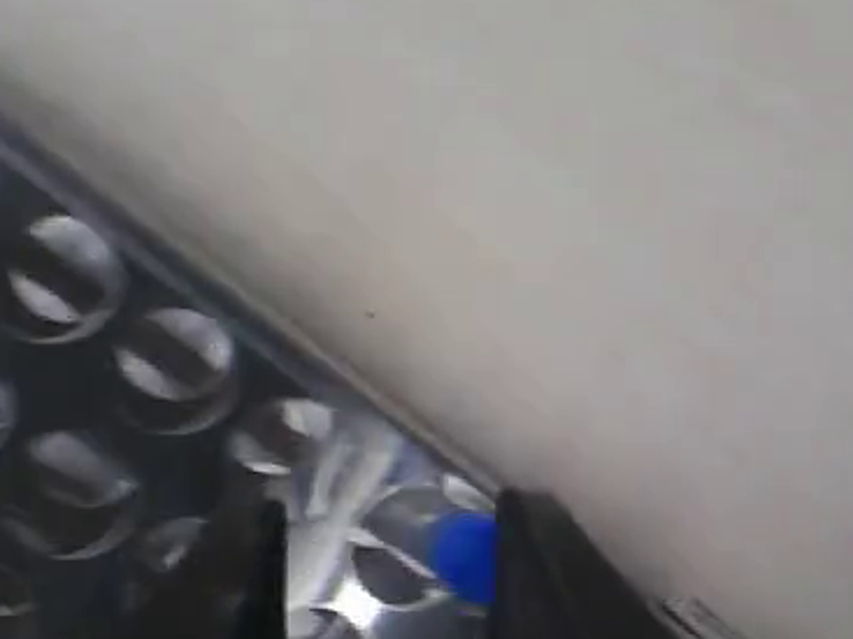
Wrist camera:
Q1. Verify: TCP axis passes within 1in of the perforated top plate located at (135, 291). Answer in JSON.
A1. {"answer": false}

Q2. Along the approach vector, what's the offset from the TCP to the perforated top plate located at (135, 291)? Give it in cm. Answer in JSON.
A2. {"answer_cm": 7.7}

